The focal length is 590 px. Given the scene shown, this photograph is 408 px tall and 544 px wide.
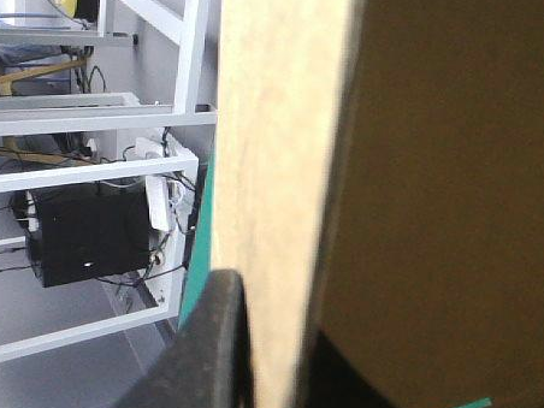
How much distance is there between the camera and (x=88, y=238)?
2.69m

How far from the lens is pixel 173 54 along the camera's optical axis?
9.558ft

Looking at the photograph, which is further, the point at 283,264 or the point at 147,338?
the point at 147,338

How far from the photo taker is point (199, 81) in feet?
8.53

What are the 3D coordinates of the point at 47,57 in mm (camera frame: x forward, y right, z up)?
(4143, -1604, 1050)

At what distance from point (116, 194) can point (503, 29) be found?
8.458 feet

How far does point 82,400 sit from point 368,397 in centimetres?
317.0

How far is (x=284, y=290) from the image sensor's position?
7.6 cm

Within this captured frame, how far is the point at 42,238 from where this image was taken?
260.4cm

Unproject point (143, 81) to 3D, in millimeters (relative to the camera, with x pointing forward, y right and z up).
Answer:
(3259, -716, 687)

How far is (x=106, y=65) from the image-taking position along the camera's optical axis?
3712mm

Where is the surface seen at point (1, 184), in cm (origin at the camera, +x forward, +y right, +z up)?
(232.5, -106.7, 7.6)

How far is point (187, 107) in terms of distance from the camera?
99.28 inches

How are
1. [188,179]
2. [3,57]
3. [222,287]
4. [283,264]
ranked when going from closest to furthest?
1. [283,264]
2. [222,287]
3. [188,179]
4. [3,57]

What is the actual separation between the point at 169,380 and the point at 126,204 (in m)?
2.69

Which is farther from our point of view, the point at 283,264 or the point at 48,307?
the point at 48,307

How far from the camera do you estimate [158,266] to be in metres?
2.86

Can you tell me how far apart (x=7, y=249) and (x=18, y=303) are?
287 millimetres

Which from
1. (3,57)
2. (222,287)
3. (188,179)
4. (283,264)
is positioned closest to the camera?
(283,264)

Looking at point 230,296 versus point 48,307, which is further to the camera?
point 48,307

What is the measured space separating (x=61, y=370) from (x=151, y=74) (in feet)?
5.21

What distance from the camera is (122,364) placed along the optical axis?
10.376 feet

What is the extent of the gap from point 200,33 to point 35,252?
1.25m
